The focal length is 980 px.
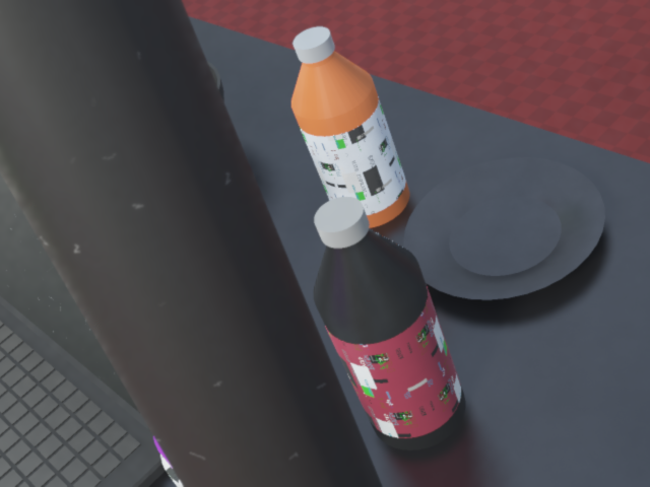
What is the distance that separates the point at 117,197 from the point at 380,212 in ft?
2.058

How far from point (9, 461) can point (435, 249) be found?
14.61 inches

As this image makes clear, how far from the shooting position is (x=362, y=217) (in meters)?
0.566

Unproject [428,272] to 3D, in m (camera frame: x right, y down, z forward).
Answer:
(0.081, 0.023, 0.771)

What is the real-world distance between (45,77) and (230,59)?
947 mm

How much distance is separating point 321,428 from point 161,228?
84 millimetres

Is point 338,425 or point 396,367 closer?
point 338,425

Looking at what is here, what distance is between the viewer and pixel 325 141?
790 millimetres

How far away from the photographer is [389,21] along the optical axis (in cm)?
263.1

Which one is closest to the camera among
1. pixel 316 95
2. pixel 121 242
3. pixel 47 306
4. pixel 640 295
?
pixel 121 242

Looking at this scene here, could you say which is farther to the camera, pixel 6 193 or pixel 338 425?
pixel 6 193

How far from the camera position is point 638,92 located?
2108 millimetres

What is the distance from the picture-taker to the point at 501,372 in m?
0.697

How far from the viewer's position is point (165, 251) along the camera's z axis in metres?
0.230

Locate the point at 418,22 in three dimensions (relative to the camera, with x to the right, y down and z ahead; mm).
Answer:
(247, -581, 2583)

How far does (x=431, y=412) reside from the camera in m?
0.650

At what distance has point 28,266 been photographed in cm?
84.1
